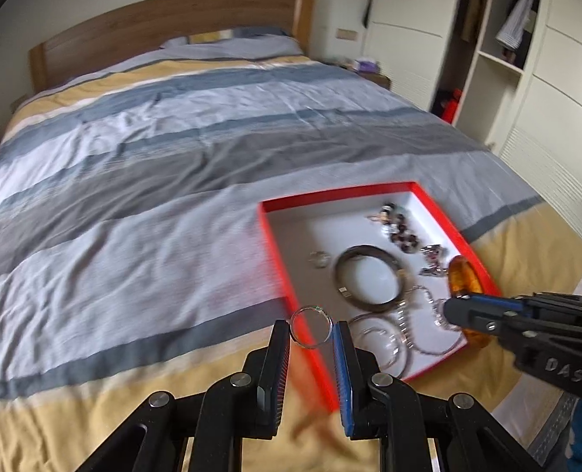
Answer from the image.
1. Camera-to-pixel (410,198) range (centimetres)? Digits only.
33.7
2. Camera-to-pixel (112,387) range (centimetres)? Digits only.
16.4
3. Camera-to-pixel (265,92) range (centimetres)? Digits only.
69.9
4. Camera-to-pixel (142,124) range (centimetres)? Digits only.
53.5
